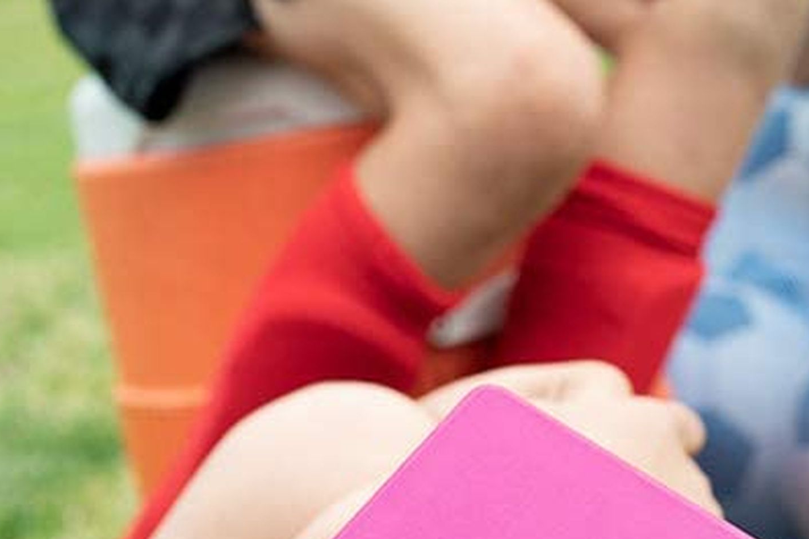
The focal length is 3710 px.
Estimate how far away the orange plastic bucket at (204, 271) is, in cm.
142.0
